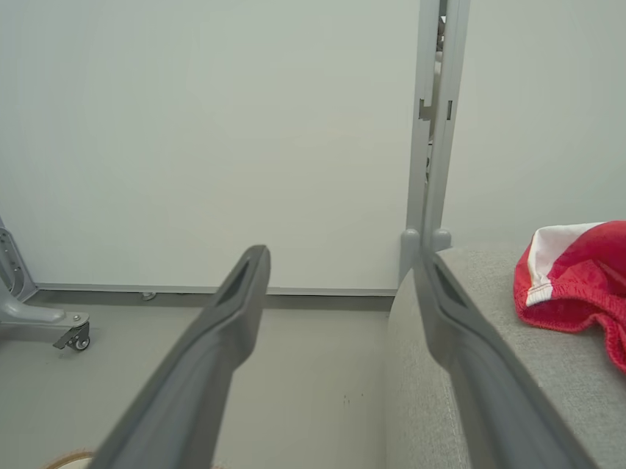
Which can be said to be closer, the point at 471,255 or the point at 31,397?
the point at 471,255

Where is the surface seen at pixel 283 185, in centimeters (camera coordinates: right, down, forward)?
(-6.2, -10.3, 75.6)

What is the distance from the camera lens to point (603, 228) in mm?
292

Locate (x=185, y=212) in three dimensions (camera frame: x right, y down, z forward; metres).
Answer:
(-0.282, -0.048, 0.807)

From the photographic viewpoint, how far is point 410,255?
2.541 feet

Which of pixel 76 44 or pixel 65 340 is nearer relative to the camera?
pixel 76 44

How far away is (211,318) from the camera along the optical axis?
83mm

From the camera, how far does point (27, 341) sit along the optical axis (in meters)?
0.871

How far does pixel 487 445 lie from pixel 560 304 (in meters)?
0.305

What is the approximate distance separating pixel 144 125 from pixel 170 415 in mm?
778

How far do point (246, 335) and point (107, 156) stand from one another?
819 mm

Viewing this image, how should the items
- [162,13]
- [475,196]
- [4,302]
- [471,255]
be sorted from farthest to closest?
[4,302]
[475,196]
[162,13]
[471,255]

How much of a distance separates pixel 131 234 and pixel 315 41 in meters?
0.590

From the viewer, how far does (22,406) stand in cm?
70.8

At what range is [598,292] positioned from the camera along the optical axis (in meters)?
0.287

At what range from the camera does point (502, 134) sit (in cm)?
65.8

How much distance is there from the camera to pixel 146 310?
3.122 feet

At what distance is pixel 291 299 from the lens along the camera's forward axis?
959 millimetres

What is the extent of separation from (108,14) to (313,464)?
852 millimetres

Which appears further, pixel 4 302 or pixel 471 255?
pixel 4 302

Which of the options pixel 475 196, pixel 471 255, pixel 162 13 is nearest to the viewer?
pixel 471 255

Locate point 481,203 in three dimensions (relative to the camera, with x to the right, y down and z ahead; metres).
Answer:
(0.346, -0.063, 0.723)

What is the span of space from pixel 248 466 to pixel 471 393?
62.7 centimetres
